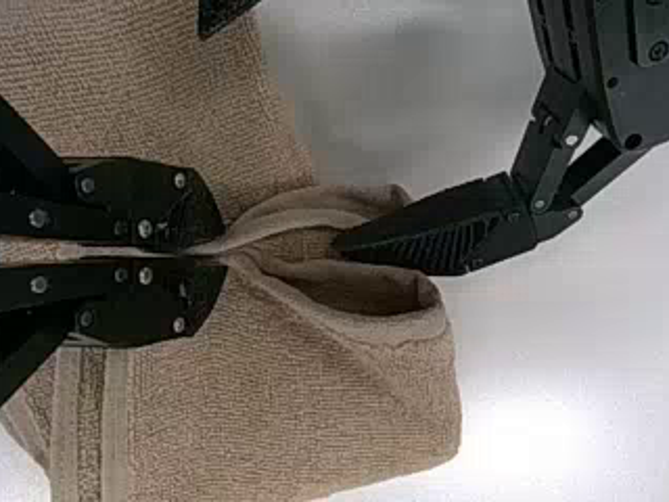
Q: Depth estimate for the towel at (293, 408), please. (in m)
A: It's roughly 0.221 m from the lens.
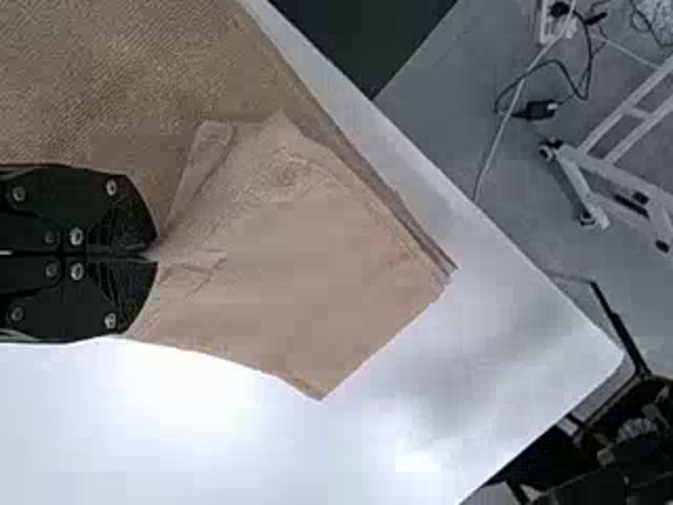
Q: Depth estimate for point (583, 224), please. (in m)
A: It's roughly 1.795 m from the lens.
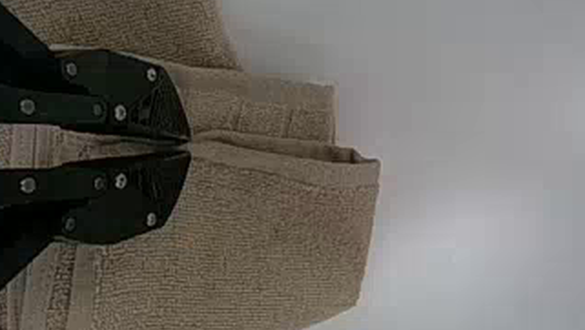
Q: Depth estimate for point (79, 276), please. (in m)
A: It's roughly 0.211 m from the lens.
